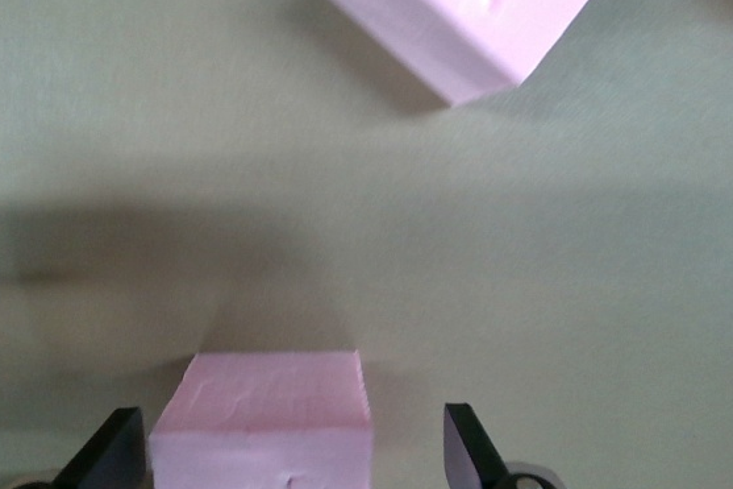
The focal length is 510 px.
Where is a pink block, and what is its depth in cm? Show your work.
Pixel: (262, 436)
Opposite edges: (150, 447), (371, 447)
Size in the image = 371 − 150 = 221 px
True size ≈ 5.9 cm
Depth = focal length × true size ÷ size in the image = 510 × 5.9 ÷ 221 = 13.6 cm
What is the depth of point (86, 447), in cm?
12.4
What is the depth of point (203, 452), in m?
0.136
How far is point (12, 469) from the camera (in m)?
0.195
